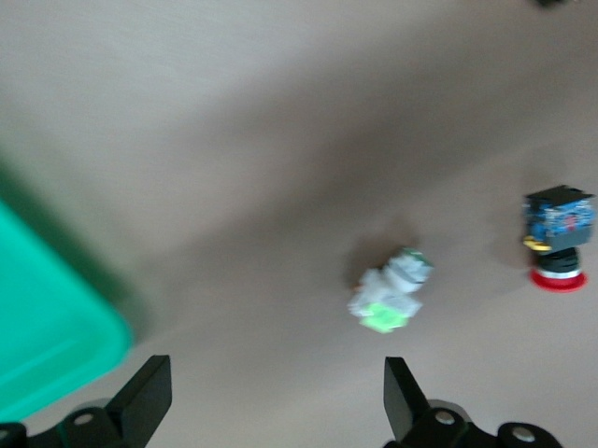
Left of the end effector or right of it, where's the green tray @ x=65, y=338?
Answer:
left
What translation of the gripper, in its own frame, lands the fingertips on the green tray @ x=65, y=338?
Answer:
left 17.7 cm, down 3.6 cm, forward 11.7 cm
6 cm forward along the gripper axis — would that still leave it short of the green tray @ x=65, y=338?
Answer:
yes
